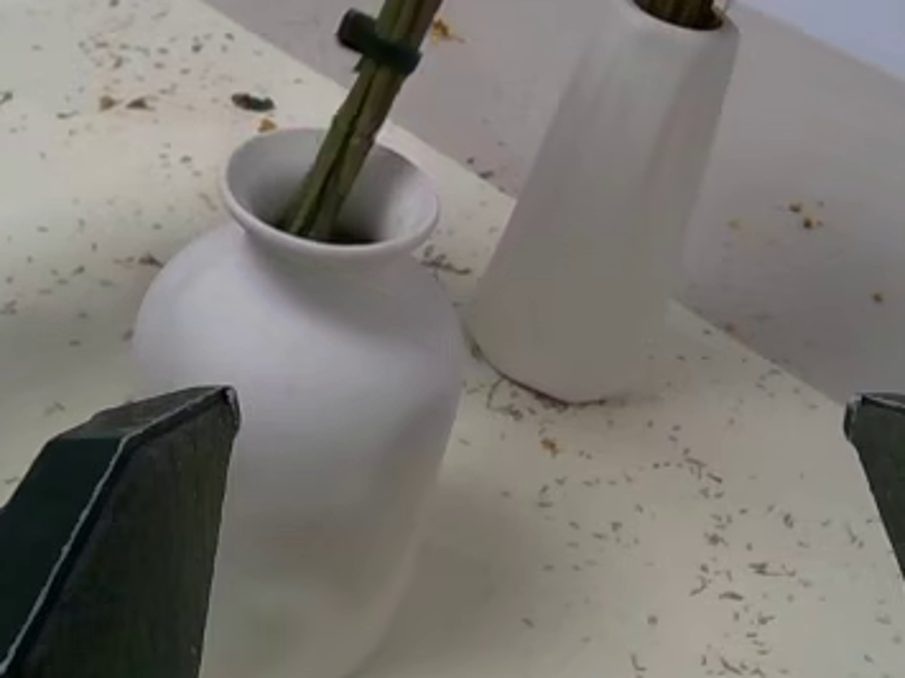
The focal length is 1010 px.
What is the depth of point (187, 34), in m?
0.55
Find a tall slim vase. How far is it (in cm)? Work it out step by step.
Location: (567, 317)
Endpoints: (538, 391), (675, 29)
Size in the image = √((675 − 538)² + (391 − 29)²) = 387 px
Physical size ≈ 13.8 cm
Distance = focal length × physical size / size in the image = 1010 × 13.8 / 387 = 36.0 cm
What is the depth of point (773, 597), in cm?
34.2
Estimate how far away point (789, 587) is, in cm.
34.7
